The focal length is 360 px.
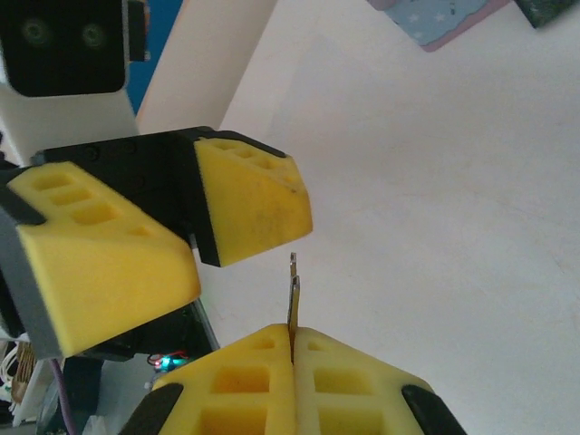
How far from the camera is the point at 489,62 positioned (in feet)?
0.797

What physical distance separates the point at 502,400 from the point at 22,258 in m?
0.213

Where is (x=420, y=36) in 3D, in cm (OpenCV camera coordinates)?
(10.5, -14.1, 27.7)

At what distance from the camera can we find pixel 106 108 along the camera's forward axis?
0.474 feet

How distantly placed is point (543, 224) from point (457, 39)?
16.5 cm

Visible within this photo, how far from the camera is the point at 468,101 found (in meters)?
0.247

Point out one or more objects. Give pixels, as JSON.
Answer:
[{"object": "key", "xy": [294, 294]}]

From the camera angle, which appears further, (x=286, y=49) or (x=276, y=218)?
(x=286, y=49)

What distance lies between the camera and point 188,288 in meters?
0.083

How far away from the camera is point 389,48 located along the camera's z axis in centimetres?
33.4

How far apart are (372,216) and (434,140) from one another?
74 mm

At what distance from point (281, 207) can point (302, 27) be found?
18.22 inches

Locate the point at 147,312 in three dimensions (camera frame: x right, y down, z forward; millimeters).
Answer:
(-33, 23, 83)

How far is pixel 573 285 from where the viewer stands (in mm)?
170

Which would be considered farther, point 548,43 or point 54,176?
point 548,43

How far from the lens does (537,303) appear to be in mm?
179

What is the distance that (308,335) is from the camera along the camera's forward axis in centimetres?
8.5

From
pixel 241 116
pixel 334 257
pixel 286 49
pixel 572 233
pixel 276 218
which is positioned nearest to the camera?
pixel 276 218
